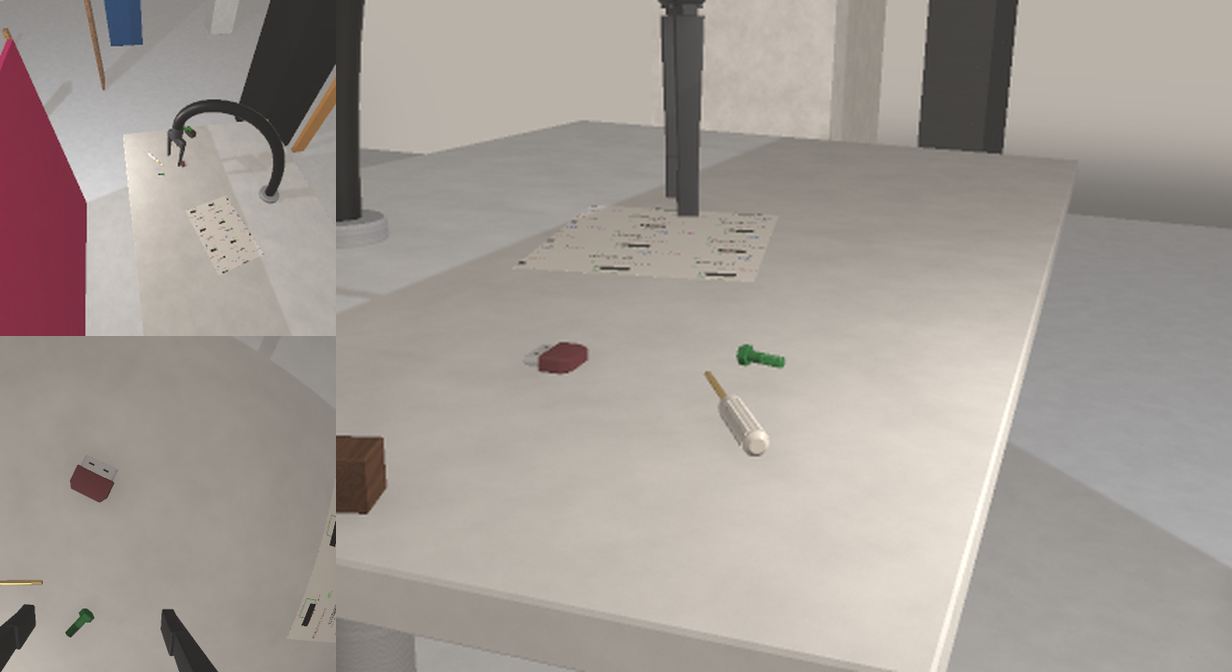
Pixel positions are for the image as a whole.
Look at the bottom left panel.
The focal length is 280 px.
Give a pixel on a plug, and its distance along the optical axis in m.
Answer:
(93, 479), 0.224 m

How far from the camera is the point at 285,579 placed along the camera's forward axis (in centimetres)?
26.5

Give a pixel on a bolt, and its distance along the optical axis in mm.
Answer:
(80, 622), 226 mm

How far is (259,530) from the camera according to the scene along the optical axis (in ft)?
0.85

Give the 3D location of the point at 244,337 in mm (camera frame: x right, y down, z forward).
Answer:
(88, -174, 253)

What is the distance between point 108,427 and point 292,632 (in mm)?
287

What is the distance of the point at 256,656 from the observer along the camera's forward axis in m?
0.26

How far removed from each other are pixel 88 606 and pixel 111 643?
0.146 ft

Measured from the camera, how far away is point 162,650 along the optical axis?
248 millimetres

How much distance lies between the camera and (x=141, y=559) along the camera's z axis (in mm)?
243

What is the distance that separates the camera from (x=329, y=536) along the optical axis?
0.27 metres

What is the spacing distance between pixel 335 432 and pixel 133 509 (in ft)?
0.79

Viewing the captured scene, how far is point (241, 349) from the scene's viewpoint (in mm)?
253

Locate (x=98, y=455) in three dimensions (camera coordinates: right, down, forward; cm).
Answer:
(-6.0, -4.2, 23.5)

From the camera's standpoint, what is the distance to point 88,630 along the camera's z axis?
0.24 metres

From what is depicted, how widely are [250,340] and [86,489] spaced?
0.23 metres
